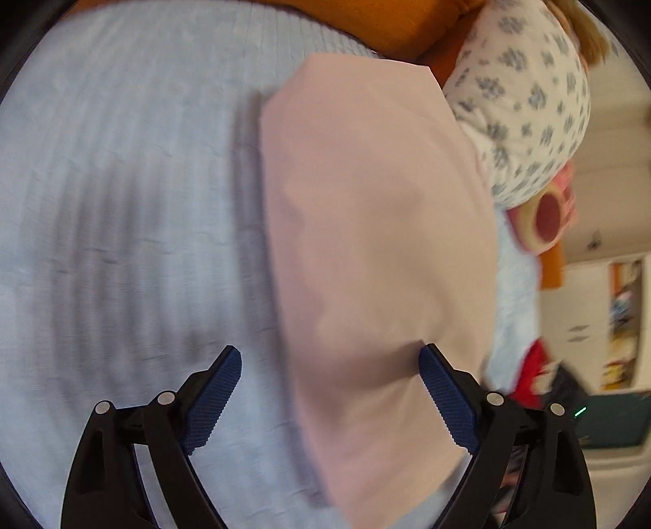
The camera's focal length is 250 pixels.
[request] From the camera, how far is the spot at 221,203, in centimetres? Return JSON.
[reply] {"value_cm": 14.9}
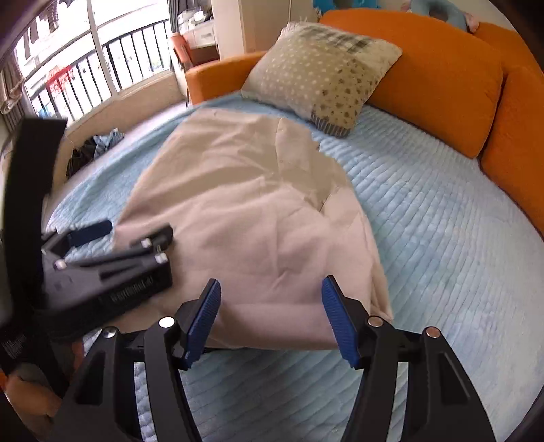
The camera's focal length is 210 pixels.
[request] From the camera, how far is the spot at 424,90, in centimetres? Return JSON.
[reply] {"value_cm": 38.7}
